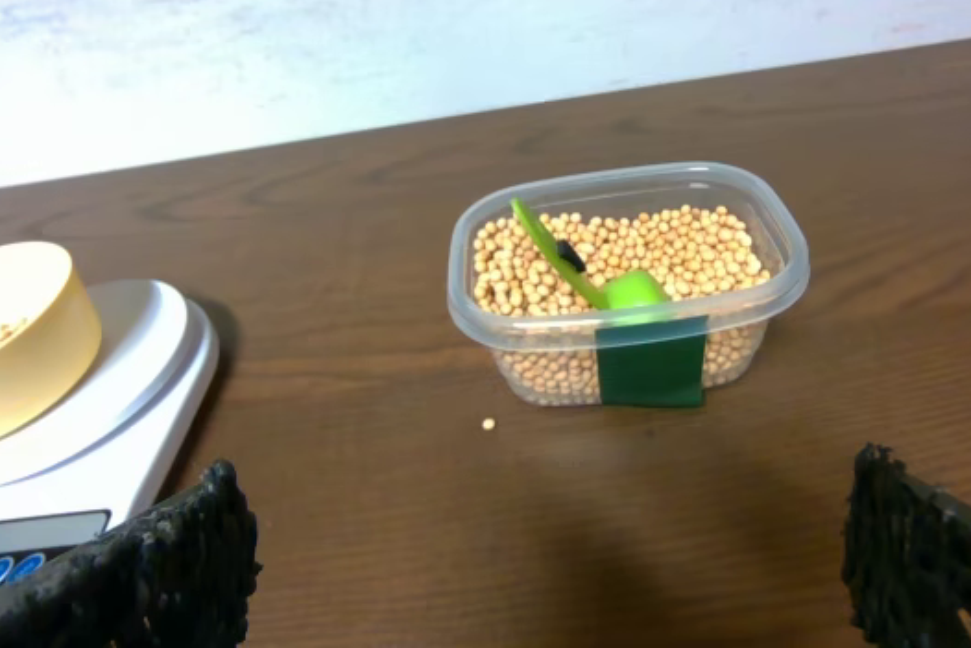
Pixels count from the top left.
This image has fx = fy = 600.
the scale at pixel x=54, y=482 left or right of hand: left
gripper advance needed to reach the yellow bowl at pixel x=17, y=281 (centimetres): 22.8
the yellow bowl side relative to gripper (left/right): left
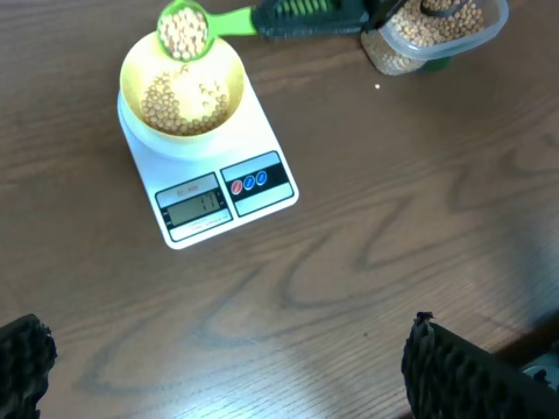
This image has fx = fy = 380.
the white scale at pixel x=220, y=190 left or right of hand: left
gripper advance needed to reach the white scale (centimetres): 29.6
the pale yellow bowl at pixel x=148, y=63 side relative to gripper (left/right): left
